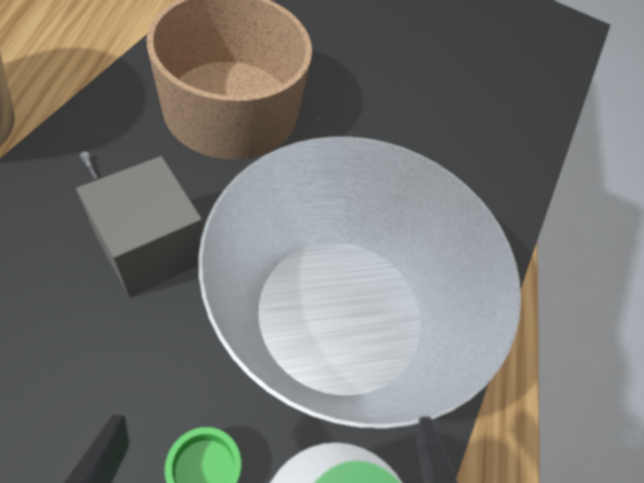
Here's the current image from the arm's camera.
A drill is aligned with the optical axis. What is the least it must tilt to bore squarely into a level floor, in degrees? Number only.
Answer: 32
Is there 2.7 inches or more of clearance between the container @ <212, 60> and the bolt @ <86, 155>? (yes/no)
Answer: no
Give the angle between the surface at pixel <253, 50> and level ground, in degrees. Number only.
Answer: 87
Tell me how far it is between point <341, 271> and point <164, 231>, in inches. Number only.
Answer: 3.8
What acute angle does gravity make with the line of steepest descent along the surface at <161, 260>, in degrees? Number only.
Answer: 0
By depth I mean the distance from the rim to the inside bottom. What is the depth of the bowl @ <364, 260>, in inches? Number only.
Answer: 2.2
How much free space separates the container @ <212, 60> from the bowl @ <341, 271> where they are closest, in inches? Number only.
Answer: 1.8
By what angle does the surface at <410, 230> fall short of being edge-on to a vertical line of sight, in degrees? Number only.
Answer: 26
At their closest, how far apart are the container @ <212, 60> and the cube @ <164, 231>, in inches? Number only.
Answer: 1.5
